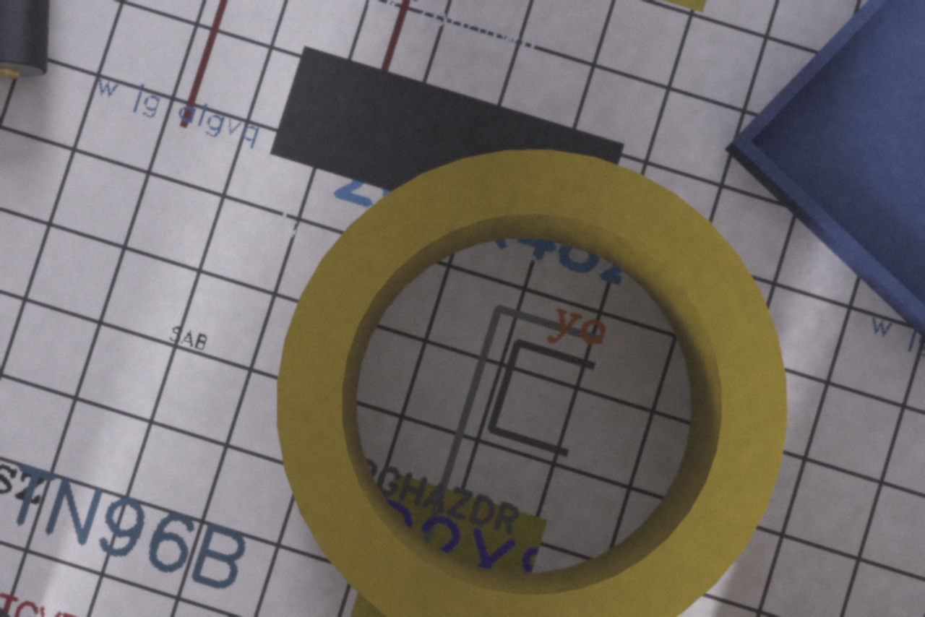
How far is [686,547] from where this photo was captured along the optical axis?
1.127 ft

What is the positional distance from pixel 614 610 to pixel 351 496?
0.186 ft

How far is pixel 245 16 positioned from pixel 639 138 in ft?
0.311

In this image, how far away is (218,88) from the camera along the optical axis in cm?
39.8

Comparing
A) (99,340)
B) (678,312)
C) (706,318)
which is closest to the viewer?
(706,318)

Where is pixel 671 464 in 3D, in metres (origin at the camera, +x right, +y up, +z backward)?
(0.047, -0.035, -0.392)

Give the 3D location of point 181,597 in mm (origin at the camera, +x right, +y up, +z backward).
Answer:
(-64, -65, -391)

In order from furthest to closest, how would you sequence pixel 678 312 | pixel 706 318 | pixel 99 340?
pixel 99 340, pixel 678 312, pixel 706 318

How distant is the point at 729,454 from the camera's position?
13.57 inches

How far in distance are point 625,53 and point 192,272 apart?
11.1 cm

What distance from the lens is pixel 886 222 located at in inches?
15.46

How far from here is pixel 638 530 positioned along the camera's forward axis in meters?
0.387

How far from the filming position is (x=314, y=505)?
34.4cm

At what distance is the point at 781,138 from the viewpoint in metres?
0.394

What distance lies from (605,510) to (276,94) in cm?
12.1

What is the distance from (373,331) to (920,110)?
5.28 inches

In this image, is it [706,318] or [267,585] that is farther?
[267,585]

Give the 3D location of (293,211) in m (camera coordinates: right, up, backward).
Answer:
(-0.039, 0.022, -0.396)

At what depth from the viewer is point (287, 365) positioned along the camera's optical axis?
34.6 centimetres

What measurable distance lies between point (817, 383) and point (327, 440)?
11.8 centimetres

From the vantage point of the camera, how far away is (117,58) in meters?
0.398

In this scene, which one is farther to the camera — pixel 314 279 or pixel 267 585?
pixel 267 585

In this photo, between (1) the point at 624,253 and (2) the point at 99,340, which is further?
(2) the point at 99,340
